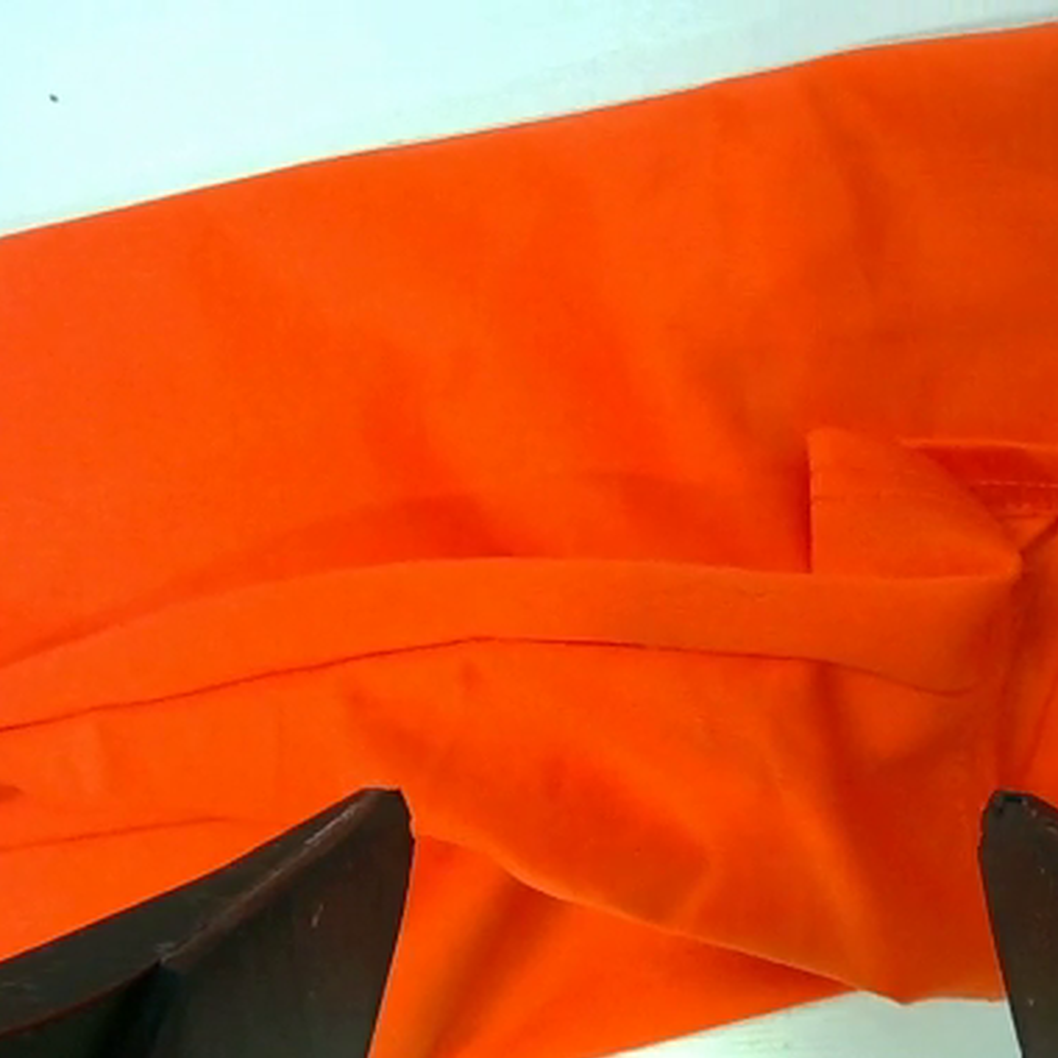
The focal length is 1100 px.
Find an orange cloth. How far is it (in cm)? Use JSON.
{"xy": [708, 485], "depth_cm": 23.1}
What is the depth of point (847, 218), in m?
0.223
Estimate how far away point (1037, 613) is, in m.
0.232
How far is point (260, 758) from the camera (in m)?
0.227
